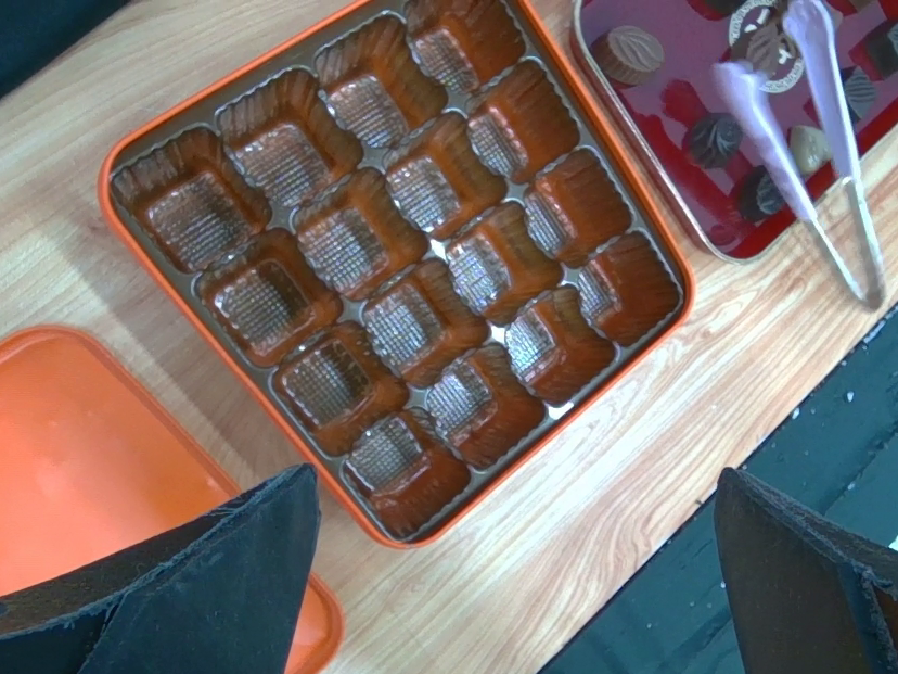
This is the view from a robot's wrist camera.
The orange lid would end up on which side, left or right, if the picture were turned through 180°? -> right
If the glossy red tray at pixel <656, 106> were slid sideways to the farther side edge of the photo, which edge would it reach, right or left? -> left
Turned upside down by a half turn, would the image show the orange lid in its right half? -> yes
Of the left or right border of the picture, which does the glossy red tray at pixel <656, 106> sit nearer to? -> right
